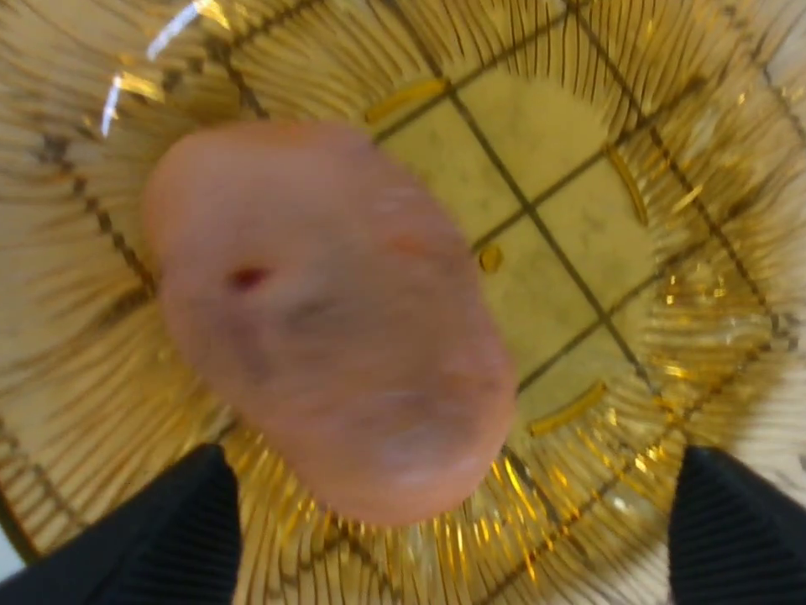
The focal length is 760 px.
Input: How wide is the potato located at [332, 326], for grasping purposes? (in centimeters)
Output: My estimate is 5.8 centimeters.
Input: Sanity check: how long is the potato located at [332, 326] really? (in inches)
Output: Looks like 3.5 inches.
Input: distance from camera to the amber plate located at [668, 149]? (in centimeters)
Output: Close to 23.5 centimeters.
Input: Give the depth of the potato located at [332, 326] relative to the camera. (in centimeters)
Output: It's roughly 13.8 centimeters from the lens.
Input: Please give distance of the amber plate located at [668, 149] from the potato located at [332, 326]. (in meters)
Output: That's roughly 0.142 meters.
